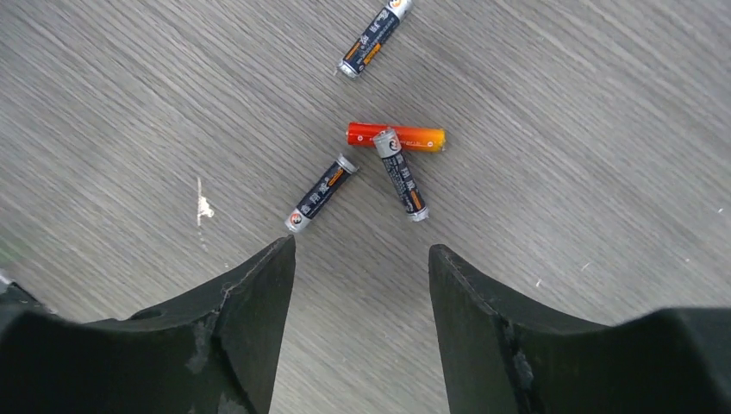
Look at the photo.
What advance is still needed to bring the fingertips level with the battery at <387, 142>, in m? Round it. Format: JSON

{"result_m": 0.04}

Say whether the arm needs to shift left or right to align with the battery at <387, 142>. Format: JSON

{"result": "right"}

